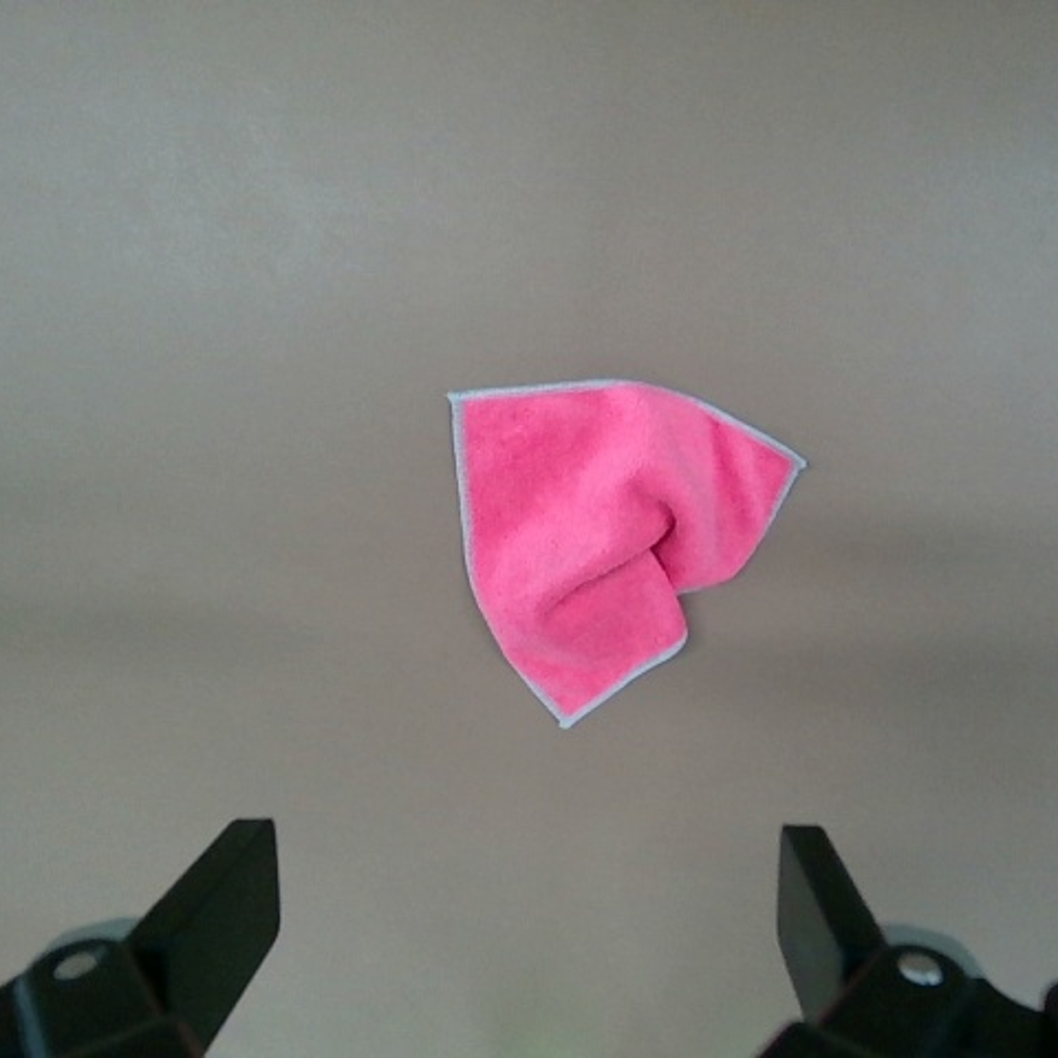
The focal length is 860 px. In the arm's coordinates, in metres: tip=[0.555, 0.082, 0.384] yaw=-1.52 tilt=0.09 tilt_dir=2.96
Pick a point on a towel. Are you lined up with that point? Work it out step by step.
Towel: at (616, 497)
Spot straight below the gripper: (582, 507)
Error right in the picture ~ 0.020 m
Error up in the picture ~ 0.007 m
Picture right, in the arm's axes = (cos(yaw), sin(yaw)) = (cos(-1.52), sin(-1.52)) = (0.051, -0.999)
Picture up, in the arm's axes = (-sin(yaw), cos(yaw)) = (0.999, 0.051)
Move = error right * picture right + error up * picture up = 0.020 * (0.051, -0.999) + 0.007 * (0.999, 0.051) = (0.008, -0.020) m
Goal = tip + move = (0.555, 0.082) + (0.008, -0.020) = (0.563, 0.062) m
Distance to move = sqrt(0.008**2 + (-0.020)**2) = 0.022 m
Lined up (within 0.02 m)? 0.022 >= 0.02, so no
